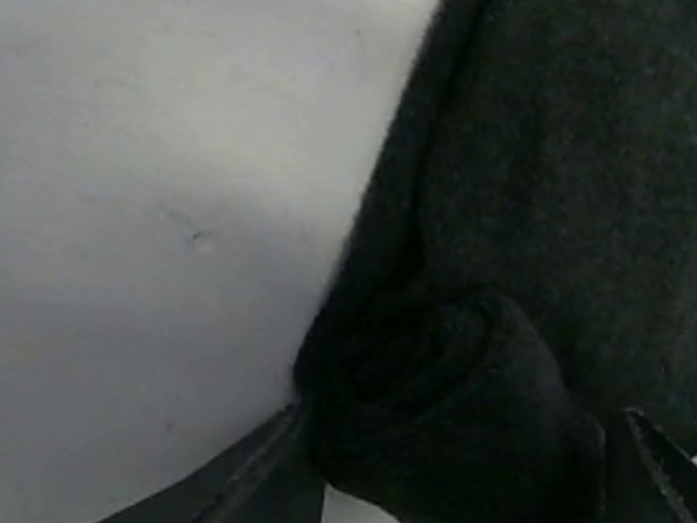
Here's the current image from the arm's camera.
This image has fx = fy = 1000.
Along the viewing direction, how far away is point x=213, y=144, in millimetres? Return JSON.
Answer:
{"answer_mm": 130}
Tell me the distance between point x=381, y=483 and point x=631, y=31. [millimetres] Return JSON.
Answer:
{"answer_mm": 80}
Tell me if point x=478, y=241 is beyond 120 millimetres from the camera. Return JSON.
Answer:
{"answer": true}
